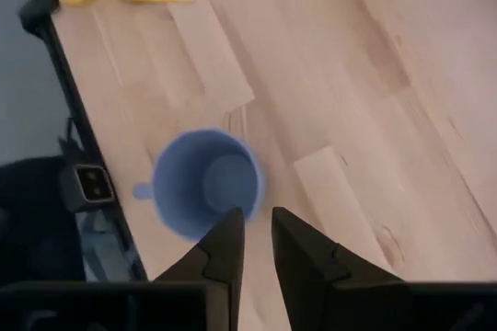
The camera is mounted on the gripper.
lateral correction for the cyan mug:
left by 0.039 m
depth to the cyan mug:
0.322 m
